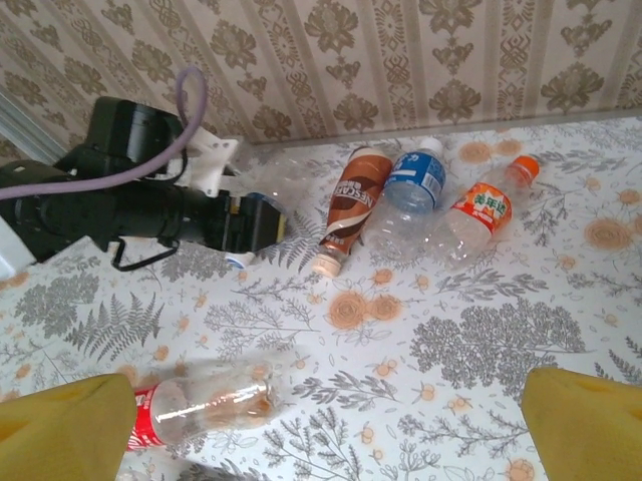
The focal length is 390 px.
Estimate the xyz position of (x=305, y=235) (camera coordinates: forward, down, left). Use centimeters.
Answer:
(51.8, -0.6, 2.4)

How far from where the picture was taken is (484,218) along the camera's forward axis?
39.2 cm

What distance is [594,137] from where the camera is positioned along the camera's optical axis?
47.0 cm

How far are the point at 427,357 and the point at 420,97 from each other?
0.35m

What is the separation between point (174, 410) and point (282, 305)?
6.25 inches

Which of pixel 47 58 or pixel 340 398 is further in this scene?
pixel 47 58

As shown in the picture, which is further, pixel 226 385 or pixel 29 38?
pixel 29 38

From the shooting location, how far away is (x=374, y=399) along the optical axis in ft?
1.25

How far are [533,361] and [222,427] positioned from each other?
0.32 metres

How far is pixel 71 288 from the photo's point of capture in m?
0.60

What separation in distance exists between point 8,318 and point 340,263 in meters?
0.54

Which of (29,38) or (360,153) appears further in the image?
(29,38)

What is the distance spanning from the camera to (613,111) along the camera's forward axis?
494mm

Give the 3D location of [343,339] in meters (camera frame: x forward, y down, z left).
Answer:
(0.424, 0.107, -0.021)

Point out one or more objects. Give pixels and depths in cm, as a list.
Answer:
- brown bottle (346, 205): 45.7 cm
- white-capped bottle (410, 195): 44.7 cm
- orange-capped bottle (482, 205): 39.7 cm

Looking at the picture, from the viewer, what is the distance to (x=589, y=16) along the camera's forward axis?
42.2 centimetres

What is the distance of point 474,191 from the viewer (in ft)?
1.34

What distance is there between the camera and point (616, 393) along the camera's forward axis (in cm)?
7.5
